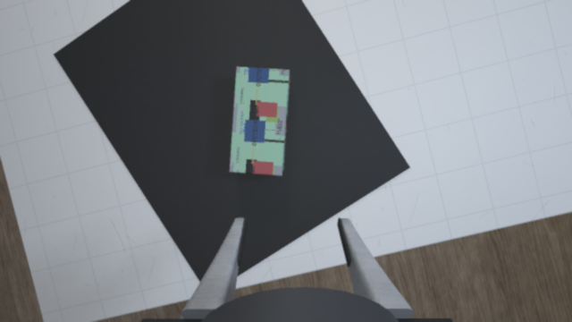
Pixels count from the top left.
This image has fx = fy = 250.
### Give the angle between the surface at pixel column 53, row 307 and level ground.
roughly 0 deg

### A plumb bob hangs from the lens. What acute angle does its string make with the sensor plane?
roughly 87 deg

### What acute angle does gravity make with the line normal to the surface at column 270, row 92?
roughly 0 deg

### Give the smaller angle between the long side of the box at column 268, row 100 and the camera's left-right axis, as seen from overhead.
roughly 86 deg

